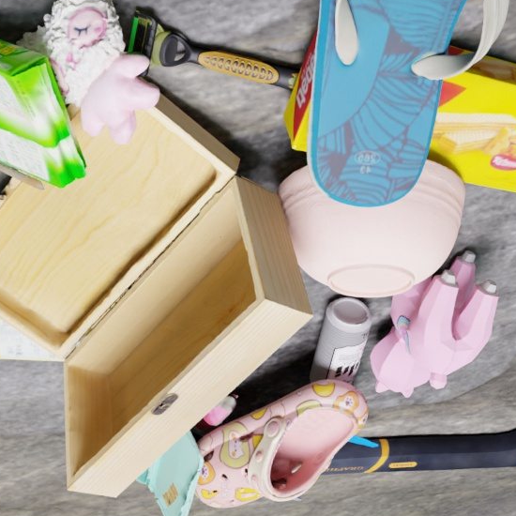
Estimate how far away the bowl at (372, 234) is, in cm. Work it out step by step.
Edges: (279, 196), (465, 196)
True span parallel to the image plane ≈ 14.5 cm
Apparent span = 465 - 279 = 186 px
Focal length ≈ 860 px
Depth = focal length * true span / apparent span = 860 * 14.5 / 186 = 67.0 cm
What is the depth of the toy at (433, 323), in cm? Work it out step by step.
Edges: (371, 369), (496, 289)
True span parallel to the image plane ≈ 13.3 cm
Apparent span = sqrt((496 - 371)^2 + (369 - 289)^2) = 148 px
Depth = focal length * true span / apparent span = 860 * 13.3 / 148 = 77.3 cm
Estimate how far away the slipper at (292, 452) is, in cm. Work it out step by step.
Edges: (197, 492), (367, 410)
True span parallel to the image plane ≈ 17.7 cm
Apparent span = sqrt((367 - 197)^2 + (492 - 410)^2) = 189 px
Depth = focal length * true span / apparent span = 860 * 17.7 / 189 = 80.5 cm
